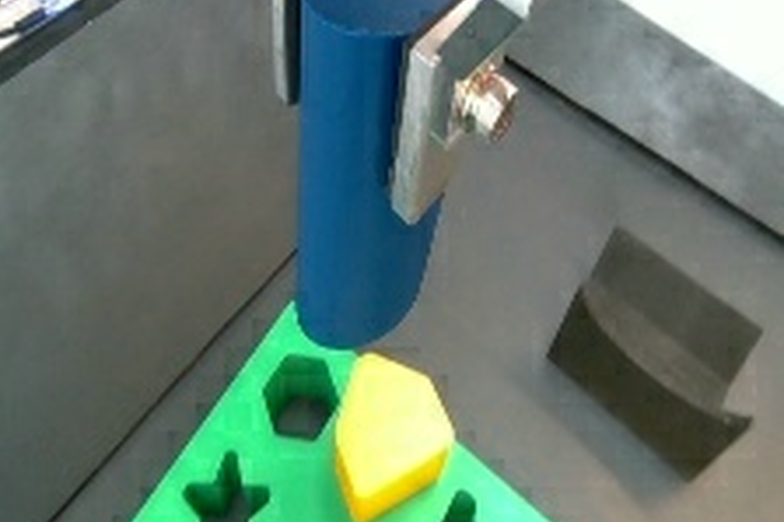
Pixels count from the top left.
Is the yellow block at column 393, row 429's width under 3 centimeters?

no

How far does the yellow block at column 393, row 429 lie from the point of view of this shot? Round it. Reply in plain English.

Relative to the camera, the yellow block at column 393, row 429 sits at a depth of 32 centimeters.

